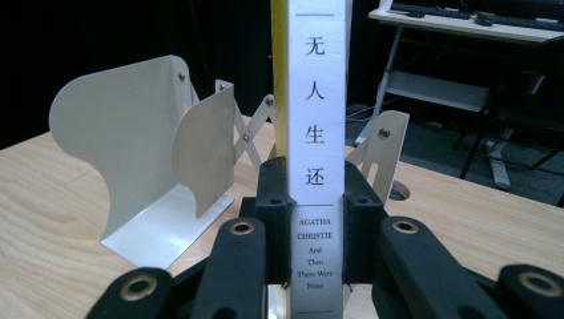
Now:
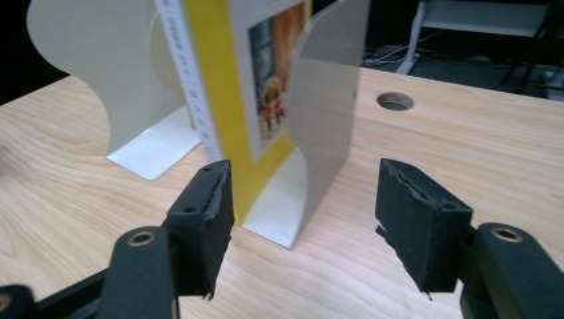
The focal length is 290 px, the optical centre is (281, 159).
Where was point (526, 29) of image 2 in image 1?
[472, 105]
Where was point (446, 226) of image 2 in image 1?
on the gripper
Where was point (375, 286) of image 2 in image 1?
out of view
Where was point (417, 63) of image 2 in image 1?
hidden
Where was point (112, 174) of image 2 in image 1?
[108, 266]
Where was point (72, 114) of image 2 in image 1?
[55, 182]
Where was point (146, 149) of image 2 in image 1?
[147, 234]
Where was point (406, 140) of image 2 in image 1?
hidden
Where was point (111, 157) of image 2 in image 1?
[105, 242]
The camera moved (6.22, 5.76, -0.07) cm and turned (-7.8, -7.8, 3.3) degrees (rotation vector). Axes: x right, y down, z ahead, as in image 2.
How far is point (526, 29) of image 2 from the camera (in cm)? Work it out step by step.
Same point in image 1: (472, 105)
Lens distortion: small
With the camera's turn undone = (472, 105) rotated by (7.8, 7.8, -3.3) degrees = (539, 40)
Disparity in x = 539 - 526 = 13 px
Pixels from centre = 539 - 281 = 258 px
Depth = (focal length * move right - pixels from centre * move ahead) / disparity = (290 * 6.22 - 258 * (-0.07)) / 13 = (1803.8 - (-18.06)) / 13 = 1821.86 / 13 = 140.1 cm
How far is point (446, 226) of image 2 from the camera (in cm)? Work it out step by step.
Same point in image 1: it moves with the camera, so can't triangulate
Depth ~ 6.9 cm
